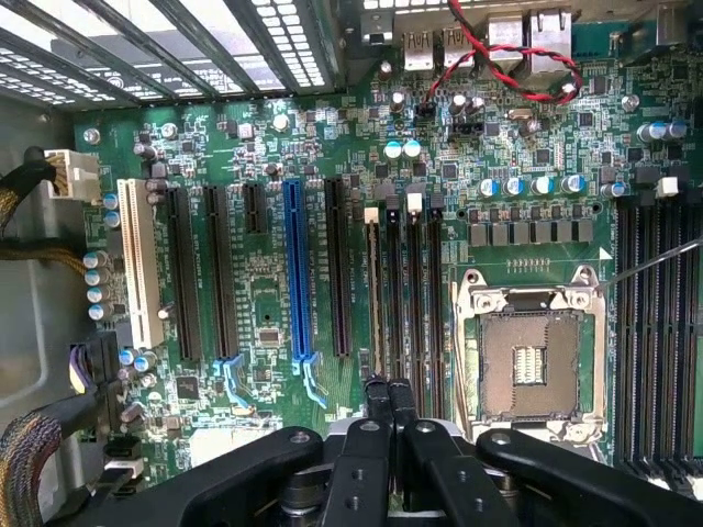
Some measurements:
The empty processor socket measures 1.9 in across.
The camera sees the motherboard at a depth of 8.9 in.
